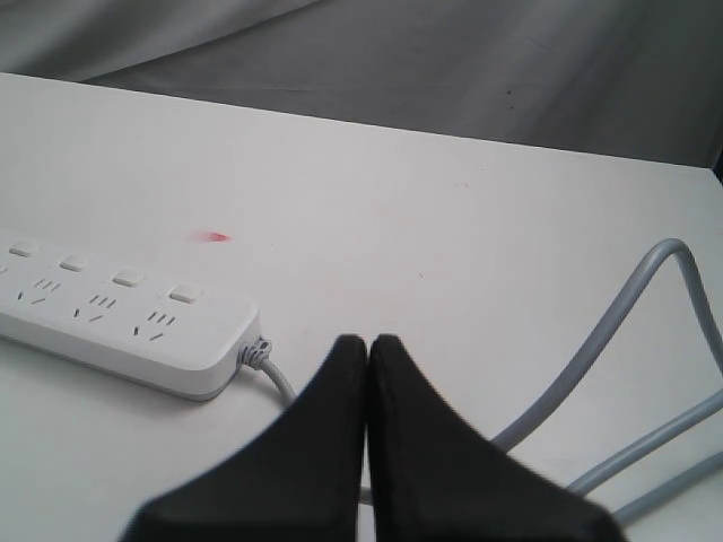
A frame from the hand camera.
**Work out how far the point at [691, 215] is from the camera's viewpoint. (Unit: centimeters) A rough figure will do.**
About 56 cm.

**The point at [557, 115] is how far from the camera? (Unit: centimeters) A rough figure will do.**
About 121 cm.

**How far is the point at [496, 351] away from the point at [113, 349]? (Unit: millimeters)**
About 243 mm.

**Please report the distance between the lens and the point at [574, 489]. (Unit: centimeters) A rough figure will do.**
About 30 cm.

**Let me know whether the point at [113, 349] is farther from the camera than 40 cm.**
No.

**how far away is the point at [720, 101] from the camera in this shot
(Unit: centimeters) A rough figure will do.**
About 116 cm.

